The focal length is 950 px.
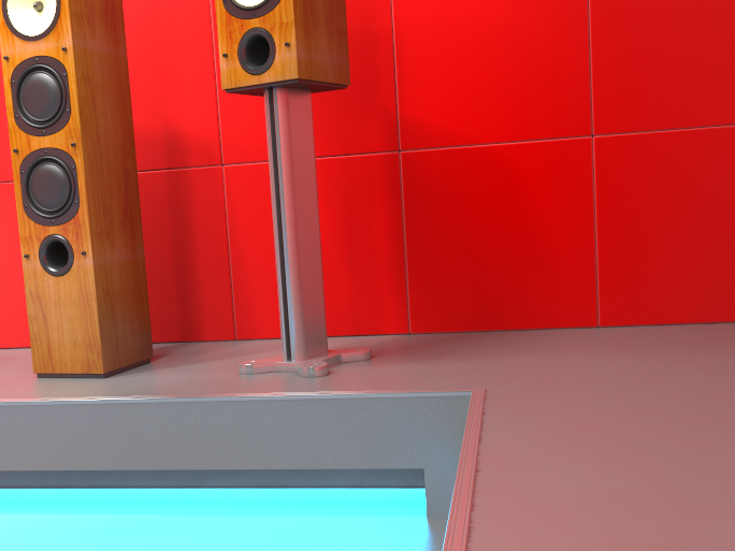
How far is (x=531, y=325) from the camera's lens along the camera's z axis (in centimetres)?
259

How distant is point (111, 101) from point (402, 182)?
0.80 meters

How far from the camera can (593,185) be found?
99.9 inches

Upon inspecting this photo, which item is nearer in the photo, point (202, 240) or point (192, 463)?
point (192, 463)

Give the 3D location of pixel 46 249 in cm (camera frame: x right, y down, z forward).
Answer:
(-76, -6, 222)

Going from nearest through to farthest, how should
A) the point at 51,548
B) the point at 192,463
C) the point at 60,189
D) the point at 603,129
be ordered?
1. the point at 51,548
2. the point at 192,463
3. the point at 60,189
4. the point at 603,129

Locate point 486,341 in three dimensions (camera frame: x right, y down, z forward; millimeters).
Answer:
(301, 168, 2451)

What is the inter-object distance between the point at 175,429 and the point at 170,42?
1228 mm

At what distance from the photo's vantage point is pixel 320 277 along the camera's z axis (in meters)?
2.24

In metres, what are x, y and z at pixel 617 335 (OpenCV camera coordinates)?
(0.62, 0.15, 2.42)

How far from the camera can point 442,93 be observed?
2571 millimetres

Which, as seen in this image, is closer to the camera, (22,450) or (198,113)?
(22,450)

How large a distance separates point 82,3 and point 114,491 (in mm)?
1127

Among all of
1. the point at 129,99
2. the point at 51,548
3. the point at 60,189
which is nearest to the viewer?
the point at 51,548

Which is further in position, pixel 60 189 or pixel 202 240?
pixel 202 240

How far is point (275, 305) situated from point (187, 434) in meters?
0.81

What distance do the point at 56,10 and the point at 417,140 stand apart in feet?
3.22

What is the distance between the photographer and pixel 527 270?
8.47ft

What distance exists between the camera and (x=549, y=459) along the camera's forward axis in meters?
1.35

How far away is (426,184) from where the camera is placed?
2.60m

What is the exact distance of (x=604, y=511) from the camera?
112cm

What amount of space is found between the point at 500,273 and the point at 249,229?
2.31 ft

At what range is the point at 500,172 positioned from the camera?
257 cm
